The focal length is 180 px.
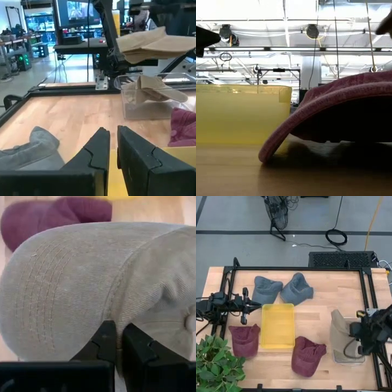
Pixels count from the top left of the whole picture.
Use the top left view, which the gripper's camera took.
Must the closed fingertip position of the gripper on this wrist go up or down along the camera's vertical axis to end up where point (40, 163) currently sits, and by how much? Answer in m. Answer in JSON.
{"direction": "down", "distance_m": 0.103}

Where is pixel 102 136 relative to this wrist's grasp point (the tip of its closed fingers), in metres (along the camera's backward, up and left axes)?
(0.023, 0.001, 0.006)

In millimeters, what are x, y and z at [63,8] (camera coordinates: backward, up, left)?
(-1155, 589, 228)

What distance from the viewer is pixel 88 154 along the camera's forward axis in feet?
0.221

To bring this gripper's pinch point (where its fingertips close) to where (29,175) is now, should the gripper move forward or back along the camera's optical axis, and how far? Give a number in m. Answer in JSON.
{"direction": "back", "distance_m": 0.076}

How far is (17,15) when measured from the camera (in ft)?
15.037

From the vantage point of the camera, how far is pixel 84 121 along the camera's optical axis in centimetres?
54.9

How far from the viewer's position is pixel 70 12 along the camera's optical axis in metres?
1.216

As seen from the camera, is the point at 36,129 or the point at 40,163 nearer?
the point at 40,163

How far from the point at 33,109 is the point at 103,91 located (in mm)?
289

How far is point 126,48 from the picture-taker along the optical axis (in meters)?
0.421

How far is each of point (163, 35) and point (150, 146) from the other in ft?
1.365

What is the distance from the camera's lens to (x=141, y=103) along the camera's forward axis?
53.8 cm

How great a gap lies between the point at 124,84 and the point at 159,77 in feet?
0.345

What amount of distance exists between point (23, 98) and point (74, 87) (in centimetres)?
22.5

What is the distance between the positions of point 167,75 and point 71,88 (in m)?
0.413

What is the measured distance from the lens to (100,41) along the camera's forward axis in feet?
4.217

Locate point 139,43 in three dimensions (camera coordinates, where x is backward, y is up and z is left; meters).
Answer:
(-0.416, 0.127, -0.097)

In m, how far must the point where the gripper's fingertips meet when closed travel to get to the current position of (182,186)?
0.071

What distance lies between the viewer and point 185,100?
50.7 cm

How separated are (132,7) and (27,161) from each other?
17.36 inches

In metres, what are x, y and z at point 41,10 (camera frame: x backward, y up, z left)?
(-4.640, 2.316, 1.497)

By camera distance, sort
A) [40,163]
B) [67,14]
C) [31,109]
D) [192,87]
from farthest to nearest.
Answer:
[67,14] > [31,109] > [192,87] > [40,163]

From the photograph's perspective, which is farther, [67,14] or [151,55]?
[67,14]

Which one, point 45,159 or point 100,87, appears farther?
point 100,87

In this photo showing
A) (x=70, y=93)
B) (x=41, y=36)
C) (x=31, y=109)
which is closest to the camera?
(x=31, y=109)

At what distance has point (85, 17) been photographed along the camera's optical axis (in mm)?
1364
